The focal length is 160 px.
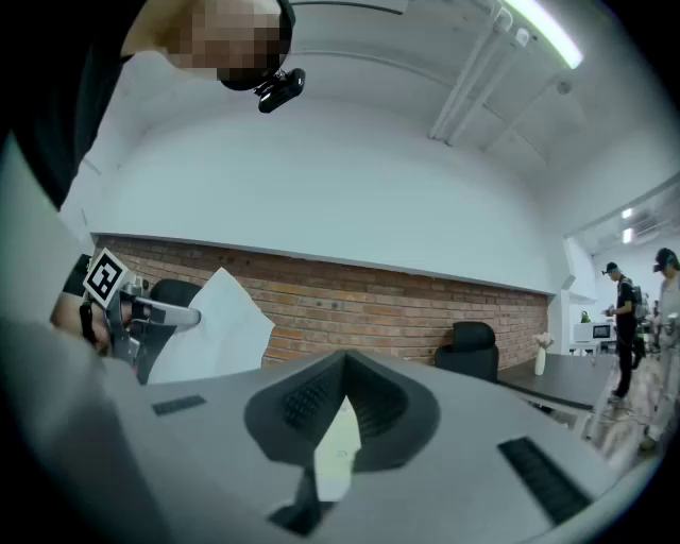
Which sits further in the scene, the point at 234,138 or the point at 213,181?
the point at 234,138

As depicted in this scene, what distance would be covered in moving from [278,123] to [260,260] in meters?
1.19

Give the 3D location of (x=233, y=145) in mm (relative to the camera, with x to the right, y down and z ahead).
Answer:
(-877, -978, 934)

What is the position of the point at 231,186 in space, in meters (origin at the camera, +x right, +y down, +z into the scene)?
(-0.719, -0.522, 0.835)

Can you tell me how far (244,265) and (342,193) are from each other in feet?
2.36

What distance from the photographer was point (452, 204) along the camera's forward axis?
99.2cm

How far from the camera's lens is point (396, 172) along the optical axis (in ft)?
3.27

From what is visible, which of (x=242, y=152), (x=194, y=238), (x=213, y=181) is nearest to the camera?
(x=194, y=238)

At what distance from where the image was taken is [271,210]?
817 millimetres

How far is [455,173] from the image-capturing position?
110.3 centimetres

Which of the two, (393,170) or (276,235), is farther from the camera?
(393,170)

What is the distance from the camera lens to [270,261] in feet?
2.92

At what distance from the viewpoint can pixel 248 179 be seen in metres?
0.86

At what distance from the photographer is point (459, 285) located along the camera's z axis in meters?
1.00

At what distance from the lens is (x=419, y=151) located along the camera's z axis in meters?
1.11

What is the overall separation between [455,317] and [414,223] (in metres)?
0.68

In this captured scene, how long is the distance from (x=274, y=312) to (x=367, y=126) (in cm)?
160.9
